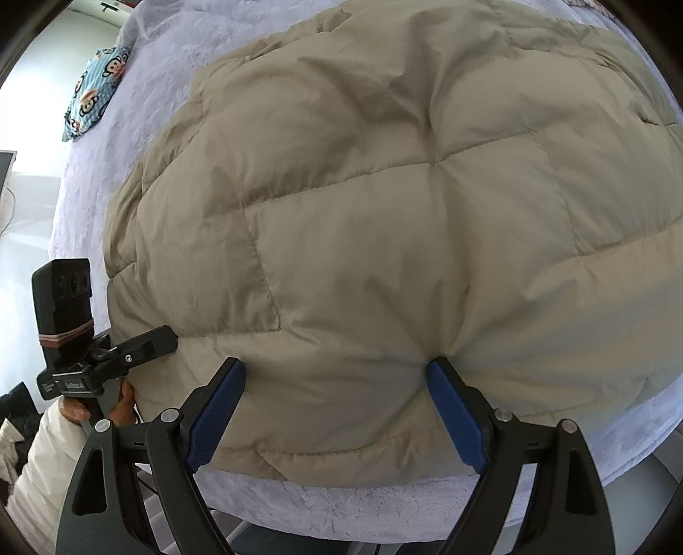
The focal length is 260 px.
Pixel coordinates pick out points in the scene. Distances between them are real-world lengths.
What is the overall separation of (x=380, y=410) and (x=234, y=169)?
0.470ft

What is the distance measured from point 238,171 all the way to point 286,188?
0.03 metres

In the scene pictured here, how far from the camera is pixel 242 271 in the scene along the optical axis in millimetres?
126

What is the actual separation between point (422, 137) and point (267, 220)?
0.08 meters

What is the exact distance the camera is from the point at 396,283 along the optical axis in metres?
0.11

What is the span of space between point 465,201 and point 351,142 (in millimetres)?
58

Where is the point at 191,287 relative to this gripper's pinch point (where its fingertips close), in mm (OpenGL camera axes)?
(-85, 39, -7)

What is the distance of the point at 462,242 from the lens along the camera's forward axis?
0.10 meters

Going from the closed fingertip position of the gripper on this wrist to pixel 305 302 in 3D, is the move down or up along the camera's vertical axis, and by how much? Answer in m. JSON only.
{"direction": "up", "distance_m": 0.032}

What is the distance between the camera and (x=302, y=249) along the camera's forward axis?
0.11 metres

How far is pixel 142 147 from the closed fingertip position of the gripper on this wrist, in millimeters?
319

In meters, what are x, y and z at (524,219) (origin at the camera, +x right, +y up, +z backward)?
(0.079, 0.030, -0.086)

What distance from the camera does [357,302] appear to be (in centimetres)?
11.0

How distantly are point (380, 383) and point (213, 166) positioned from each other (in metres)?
0.14

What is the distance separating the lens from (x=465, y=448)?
69 mm

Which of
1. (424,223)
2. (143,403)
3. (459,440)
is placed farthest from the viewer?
(143,403)

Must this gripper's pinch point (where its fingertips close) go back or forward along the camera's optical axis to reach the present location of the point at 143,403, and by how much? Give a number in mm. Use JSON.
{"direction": "forward", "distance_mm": 43}

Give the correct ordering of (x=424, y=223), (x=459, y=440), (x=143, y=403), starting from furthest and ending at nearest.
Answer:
(x=143, y=403) > (x=424, y=223) > (x=459, y=440)

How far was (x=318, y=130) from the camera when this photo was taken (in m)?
0.11

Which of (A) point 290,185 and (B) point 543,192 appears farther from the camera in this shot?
(A) point 290,185

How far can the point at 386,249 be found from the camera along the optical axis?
10.6 centimetres

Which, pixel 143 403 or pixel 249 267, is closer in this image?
pixel 249 267

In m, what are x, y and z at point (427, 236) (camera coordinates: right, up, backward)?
(0.038, 0.023, -0.103)

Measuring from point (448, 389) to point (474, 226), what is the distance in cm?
6.8

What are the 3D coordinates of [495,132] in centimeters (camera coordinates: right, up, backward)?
(7.2, 7.3, -8.7)

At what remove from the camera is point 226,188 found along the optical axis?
0.12 metres

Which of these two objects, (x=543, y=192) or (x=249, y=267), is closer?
(x=543, y=192)
